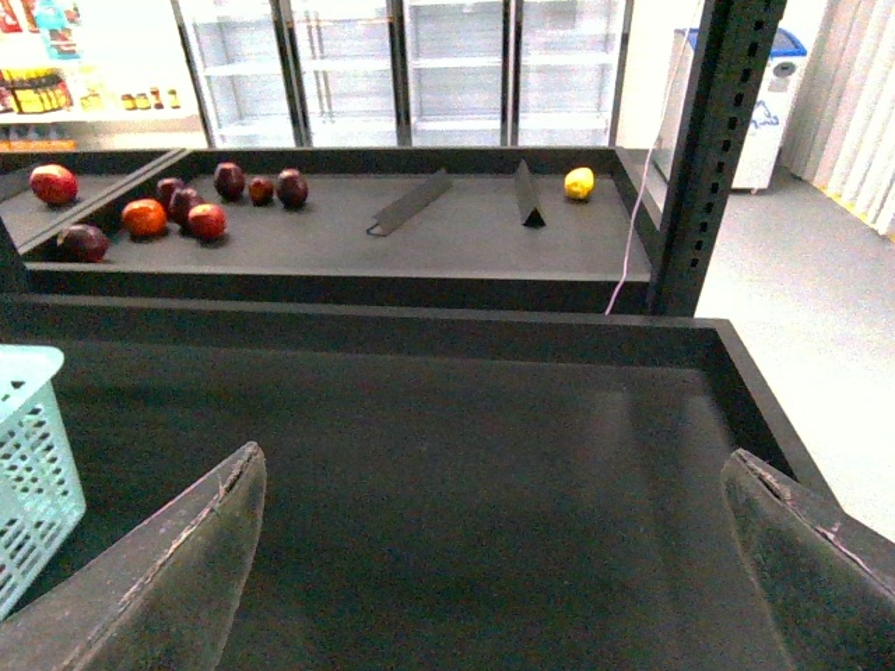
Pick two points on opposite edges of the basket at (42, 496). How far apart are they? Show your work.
True size ≈ 20.8 cm
Edges: (42, 347), (42, 568)
Size in the image = 568 − 347 = 221 px
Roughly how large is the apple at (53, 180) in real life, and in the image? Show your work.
True size ≈ 10.6 cm
Edges: (53, 164), (53, 204)
Size in the image = 204 − 164 = 40 px
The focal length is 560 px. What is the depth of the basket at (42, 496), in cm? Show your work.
Depth = focal length × true size ÷ size in the image = 560 × 20.8 ÷ 221 = 52.7 cm
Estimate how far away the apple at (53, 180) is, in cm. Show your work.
Depth = focal length × true size ÷ size in the image = 560 × 10.6 ÷ 40 = 148.4 cm
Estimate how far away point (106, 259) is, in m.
1.12
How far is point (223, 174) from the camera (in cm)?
138.3
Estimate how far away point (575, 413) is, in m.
0.72
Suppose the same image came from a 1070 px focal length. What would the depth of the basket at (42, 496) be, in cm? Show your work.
Depth = focal length × true size ÷ size in the image = 1070 × 20.8 ÷ 221 = 100.7 cm
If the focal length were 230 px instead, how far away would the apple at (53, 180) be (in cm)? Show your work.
Depth = focal length × true size ÷ size in the image = 230 × 10.6 ÷ 40 = 61.0 cm
